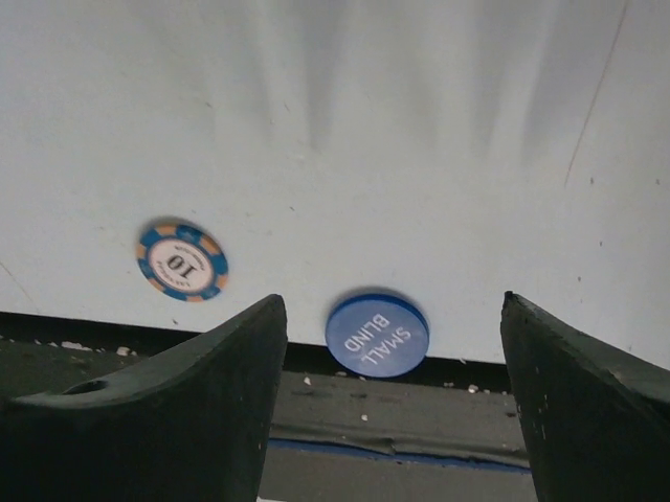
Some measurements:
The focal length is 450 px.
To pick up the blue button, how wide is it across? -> 1.9 inches
